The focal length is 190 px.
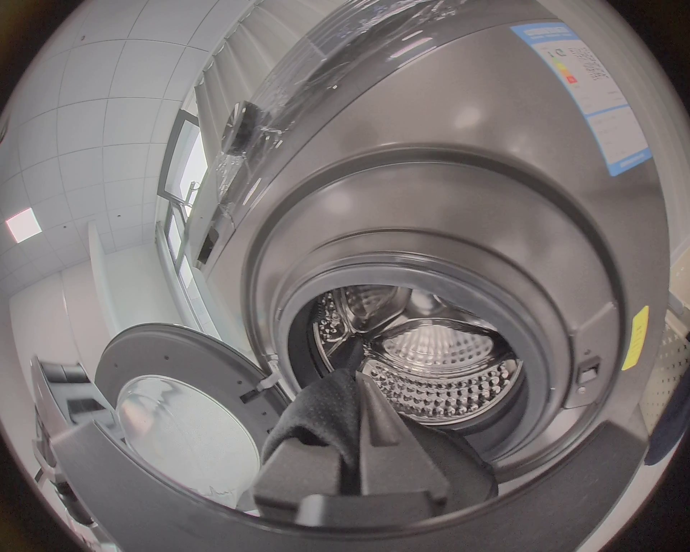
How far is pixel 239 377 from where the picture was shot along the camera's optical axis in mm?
247

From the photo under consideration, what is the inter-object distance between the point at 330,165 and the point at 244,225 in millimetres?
129

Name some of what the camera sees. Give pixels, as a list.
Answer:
- ceiling panel (24, 224)

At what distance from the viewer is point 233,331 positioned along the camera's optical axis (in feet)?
1.076

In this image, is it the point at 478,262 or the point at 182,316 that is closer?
the point at 478,262

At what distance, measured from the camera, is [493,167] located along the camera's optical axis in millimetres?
79

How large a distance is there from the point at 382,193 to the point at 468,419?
32.8cm

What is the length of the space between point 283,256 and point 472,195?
6.93 inches

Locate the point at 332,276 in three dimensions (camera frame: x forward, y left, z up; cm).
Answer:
(15.8, 1.1, -0.1)

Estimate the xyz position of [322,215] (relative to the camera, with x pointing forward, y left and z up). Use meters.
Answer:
(0.152, 0.019, 0.051)

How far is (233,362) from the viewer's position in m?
0.253

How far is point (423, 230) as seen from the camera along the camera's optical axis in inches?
4.65

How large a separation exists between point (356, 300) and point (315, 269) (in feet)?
1.267

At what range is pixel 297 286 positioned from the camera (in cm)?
18.8

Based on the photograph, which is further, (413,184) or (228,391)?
(228,391)

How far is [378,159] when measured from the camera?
11.0cm

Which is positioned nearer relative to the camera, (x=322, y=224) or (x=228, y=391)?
(x=322, y=224)

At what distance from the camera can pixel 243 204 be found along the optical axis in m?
0.185
